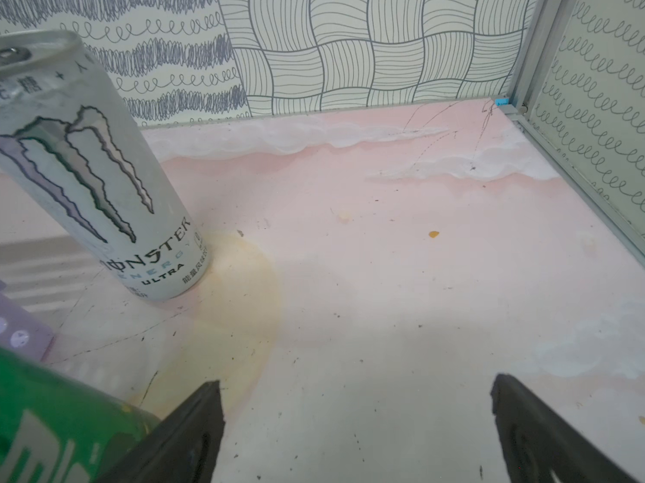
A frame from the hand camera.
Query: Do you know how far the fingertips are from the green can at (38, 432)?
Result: 0.092 m
